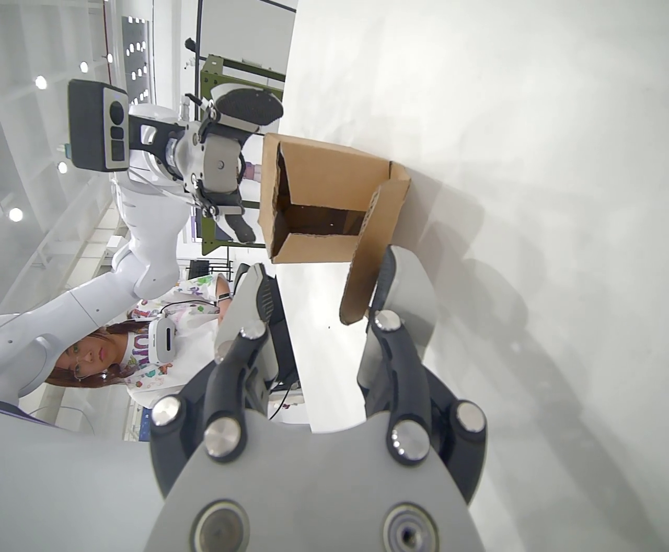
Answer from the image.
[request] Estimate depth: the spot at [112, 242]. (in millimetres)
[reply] 5061 millimeters
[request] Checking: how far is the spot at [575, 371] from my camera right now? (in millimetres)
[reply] 82 millimeters
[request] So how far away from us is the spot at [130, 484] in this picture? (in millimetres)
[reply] 337 millimeters
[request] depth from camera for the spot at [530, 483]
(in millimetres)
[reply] 92 millimeters
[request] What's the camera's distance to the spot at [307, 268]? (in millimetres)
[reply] 369 millimeters
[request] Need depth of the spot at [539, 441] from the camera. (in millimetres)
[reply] 91 millimeters
